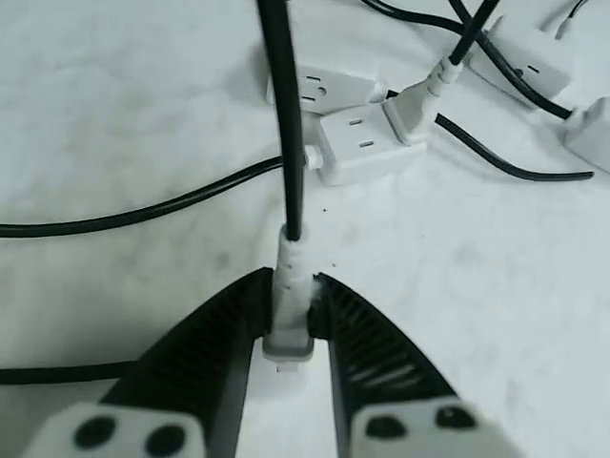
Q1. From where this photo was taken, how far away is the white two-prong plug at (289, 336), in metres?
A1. 0.127 metres

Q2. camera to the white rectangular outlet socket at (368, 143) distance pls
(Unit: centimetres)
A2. 19.5 centimetres

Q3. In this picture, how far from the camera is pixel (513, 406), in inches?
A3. 7.2 inches

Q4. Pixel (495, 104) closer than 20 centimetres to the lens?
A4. No

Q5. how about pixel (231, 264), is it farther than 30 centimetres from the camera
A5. No

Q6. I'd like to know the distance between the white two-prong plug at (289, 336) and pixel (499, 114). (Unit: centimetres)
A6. 19.0 centimetres

